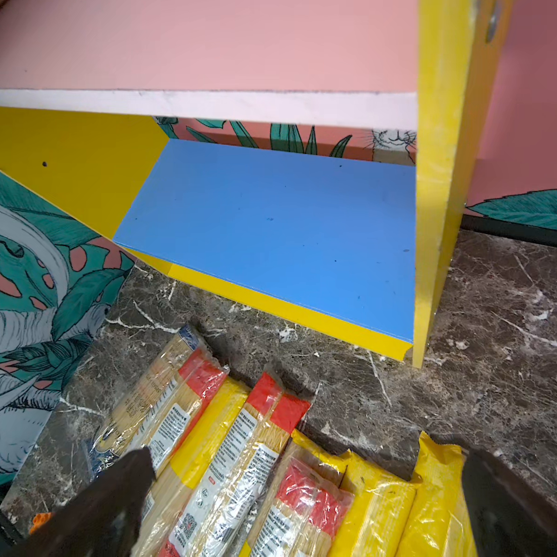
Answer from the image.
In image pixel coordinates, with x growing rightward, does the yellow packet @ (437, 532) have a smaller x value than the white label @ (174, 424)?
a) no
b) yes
a

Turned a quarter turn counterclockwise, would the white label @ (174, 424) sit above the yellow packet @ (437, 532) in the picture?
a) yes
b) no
b

